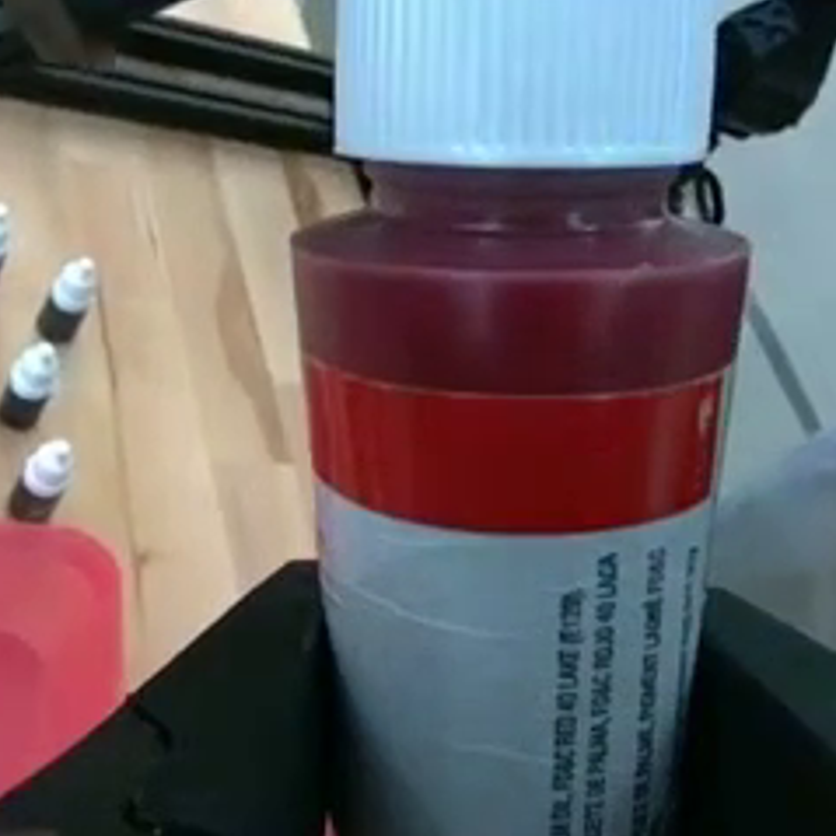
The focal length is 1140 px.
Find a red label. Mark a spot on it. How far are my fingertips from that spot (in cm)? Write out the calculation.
Where the fingertips would meet: at (510, 622), depth: about 11.0 cm
Red label: at (470, 463), depth: about 7.6 cm
Ahead = object depth - fingertip depth = 7.6 - 11.0 = -3.4 cm
Right of the fingertips: about -0.6 cm
Down from the fingertips: about -1.6 cm
Total distance = sqrt(ahead^2 + right^2 + down^2) = sqrt((-3.4)^2 + (-0.6)^2 + (-1.6)^2) = 3.8 cm
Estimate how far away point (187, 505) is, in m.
0.512
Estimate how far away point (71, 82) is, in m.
0.598
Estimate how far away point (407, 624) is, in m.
0.081
